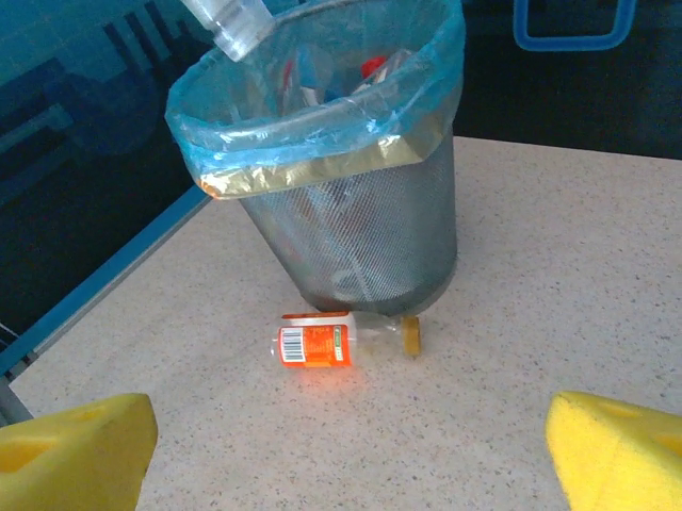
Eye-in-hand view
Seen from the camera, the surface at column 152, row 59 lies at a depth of 28.8 inches.
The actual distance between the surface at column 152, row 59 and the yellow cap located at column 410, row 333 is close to 26.2 inches.
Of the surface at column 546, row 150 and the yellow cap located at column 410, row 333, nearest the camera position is the yellow cap located at column 410, row 333.
